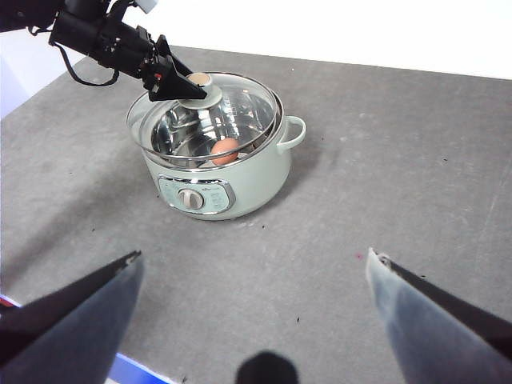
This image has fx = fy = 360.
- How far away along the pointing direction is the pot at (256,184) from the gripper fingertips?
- The pot at (256,184): 394 millimeters.
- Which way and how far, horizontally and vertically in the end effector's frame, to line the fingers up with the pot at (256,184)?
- It's 8 millimeters left and 115 millimeters down.
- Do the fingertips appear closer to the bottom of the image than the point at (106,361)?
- No.
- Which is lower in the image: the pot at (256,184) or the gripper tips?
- The gripper tips are lower in the image.
